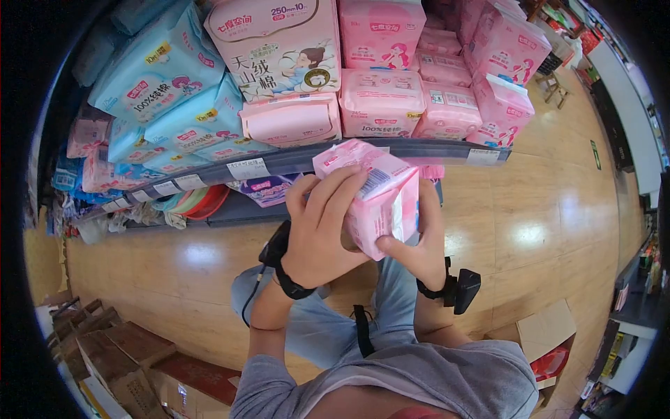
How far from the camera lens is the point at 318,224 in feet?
0.60

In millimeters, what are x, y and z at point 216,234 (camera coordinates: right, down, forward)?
(-614, 64, 856)

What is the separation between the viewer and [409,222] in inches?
8.35

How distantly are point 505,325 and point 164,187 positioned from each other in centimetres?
139.2

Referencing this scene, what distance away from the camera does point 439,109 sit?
21.8cm

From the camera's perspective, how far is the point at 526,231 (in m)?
0.80

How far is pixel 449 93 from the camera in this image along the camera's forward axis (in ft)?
0.71

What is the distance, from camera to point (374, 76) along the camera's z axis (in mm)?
215

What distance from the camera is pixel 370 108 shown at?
22.0 cm

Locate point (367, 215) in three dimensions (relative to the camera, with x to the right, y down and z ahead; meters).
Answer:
(0.015, -0.004, 0.175)

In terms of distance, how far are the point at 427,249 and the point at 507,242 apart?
0.88 meters

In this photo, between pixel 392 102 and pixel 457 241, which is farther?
pixel 457 241

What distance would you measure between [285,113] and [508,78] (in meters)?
0.29

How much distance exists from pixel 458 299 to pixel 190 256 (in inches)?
44.89

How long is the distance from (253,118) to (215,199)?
1.954ft

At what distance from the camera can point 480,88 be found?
0.20m

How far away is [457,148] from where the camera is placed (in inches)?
11.71

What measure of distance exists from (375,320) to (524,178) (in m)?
1.06

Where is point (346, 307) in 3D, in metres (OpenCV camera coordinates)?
(-0.009, 0.377, 0.879)
